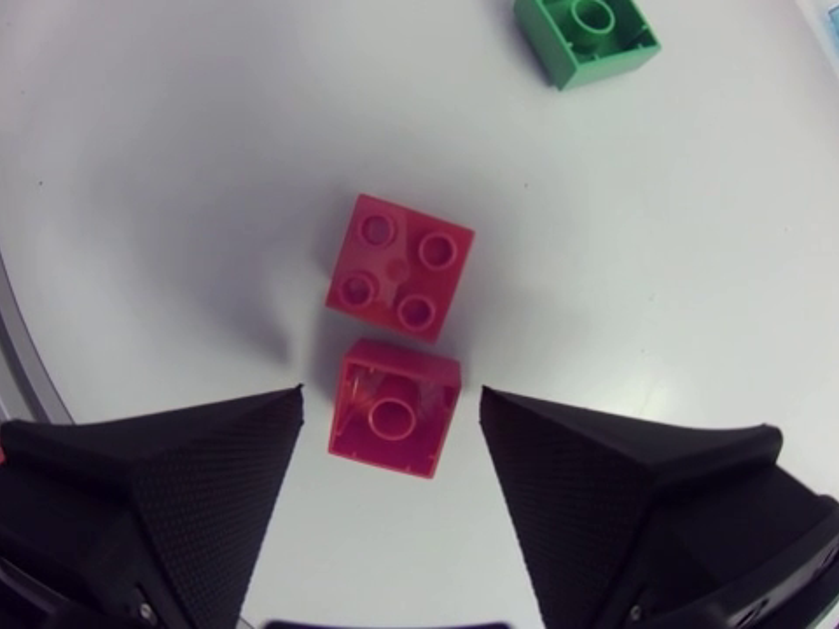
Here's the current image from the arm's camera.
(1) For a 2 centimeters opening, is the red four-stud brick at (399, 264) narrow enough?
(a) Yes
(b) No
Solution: b
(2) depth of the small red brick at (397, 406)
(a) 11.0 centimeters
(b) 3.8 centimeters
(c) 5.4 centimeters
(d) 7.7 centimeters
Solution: a
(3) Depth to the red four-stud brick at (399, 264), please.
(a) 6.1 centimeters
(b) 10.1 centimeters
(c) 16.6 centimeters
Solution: b
